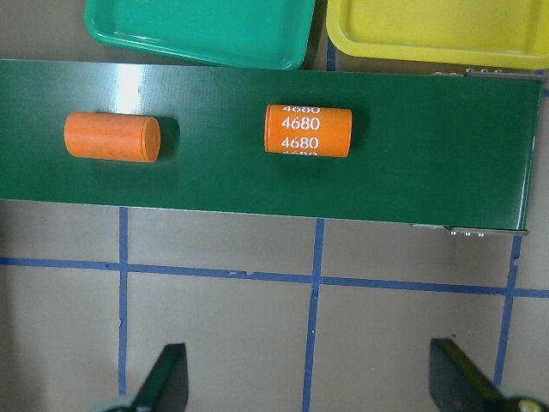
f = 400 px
<question>Relative to my fingertips, how far to the side is the green tray seen at [443, 143]?</question>
<answer>Should be 155 millimetres to the right.</answer>
<question>Identify whether the end effector should move up or down in the wrist image to point at the green tray seen at [443, 143].</question>
<answer>Shift up.</answer>
<question>What's the approach distance from the fingertips to the green tray seen at [443, 143]?</question>
<answer>253 millimetres ahead.</answer>
